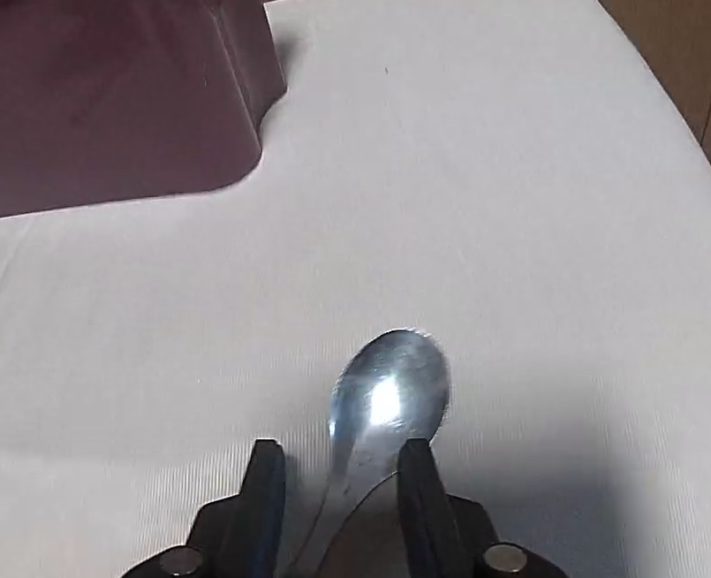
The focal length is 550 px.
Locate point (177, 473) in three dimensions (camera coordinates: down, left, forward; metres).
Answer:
(0.049, 0.048, 0.134)

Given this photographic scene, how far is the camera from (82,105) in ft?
0.56

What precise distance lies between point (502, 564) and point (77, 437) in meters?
0.13

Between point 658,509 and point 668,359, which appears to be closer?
point 658,509

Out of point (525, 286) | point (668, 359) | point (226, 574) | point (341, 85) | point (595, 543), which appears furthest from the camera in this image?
point (341, 85)

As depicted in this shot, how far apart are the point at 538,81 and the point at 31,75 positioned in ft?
0.67

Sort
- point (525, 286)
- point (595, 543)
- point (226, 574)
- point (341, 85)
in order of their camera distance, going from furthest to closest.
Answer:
point (341, 85), point (525, 286), point (595, 543), point (226, 574)

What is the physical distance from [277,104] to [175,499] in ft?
0.57

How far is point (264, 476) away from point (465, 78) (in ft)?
0.63

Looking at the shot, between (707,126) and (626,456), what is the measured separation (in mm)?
352

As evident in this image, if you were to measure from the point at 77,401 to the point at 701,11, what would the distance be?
40.9 cm

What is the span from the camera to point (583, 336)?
0.457 ft

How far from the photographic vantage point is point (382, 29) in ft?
0.86

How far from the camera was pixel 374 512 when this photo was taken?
12.0 centimetres

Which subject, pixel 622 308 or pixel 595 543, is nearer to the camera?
pixel 595 543

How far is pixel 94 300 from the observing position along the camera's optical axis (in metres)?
0.18

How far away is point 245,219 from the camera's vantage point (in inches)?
7.52

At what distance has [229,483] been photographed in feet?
0.43

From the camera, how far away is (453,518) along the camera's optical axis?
8.8cm

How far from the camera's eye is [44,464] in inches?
5.58

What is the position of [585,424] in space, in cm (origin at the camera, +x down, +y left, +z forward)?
(3.3, -5.7, 12.4)

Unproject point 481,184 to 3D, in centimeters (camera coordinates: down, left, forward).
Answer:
(-3.6, -4.3, 18.1)

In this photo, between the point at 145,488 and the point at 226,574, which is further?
the point at 145,488
